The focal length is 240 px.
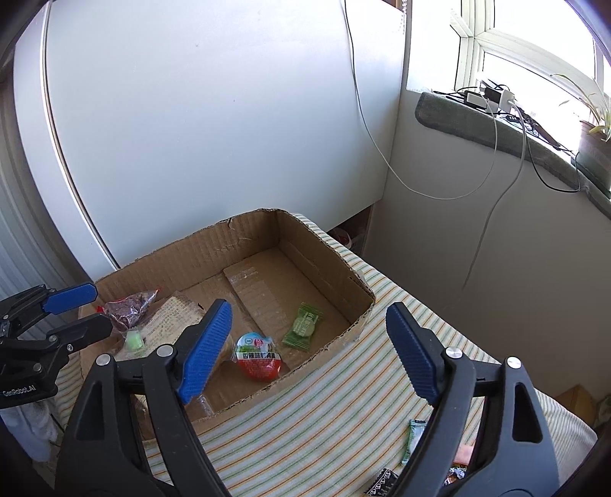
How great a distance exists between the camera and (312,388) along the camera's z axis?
0.176 meters

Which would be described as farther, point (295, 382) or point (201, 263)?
point (201, 263)

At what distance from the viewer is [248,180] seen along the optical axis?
317 mm

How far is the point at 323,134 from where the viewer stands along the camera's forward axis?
0.364m

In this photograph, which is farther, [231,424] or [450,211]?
[450,211]

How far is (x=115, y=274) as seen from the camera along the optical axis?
0.185 metres

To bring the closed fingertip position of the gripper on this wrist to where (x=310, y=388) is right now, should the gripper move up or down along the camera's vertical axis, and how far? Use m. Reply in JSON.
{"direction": "down", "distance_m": 0.091}

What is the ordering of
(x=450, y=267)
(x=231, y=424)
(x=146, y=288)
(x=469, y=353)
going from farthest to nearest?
(x=450, y=267), (x=146, y=288), (x=469, y=353), (x=231, y=424)

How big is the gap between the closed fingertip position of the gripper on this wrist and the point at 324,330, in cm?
10.2

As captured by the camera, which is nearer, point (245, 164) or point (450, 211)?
point (245, 164)

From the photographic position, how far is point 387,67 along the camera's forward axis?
0.364m

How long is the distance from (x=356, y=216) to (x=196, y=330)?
644 mm

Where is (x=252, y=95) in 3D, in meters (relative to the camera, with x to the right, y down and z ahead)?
(-0.067, -0.181, 0.245)

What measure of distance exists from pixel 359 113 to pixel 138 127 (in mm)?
368

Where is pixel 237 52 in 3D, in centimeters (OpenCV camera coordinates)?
(-8.0, -21.7, 19.6)

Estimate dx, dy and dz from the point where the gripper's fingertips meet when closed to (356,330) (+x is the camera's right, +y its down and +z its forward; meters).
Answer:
(0.038, 0.034, 0.047)

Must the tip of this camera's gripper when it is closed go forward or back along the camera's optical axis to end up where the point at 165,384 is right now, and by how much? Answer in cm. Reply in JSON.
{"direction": "back", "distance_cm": 7.7}

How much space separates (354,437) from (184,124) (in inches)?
13.63

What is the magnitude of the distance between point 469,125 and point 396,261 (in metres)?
0.447

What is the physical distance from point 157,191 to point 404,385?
0.329 metres

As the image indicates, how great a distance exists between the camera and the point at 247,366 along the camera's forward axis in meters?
0.170

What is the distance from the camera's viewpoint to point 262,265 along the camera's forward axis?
0.900 feet

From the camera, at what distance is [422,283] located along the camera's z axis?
2.046ft

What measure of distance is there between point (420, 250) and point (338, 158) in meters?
0.352

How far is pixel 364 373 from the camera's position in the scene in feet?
0.609

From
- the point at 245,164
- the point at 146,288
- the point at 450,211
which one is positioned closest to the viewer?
the point at 146,288

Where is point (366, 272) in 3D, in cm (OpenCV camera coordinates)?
(7.0, 3.7, 27.3)
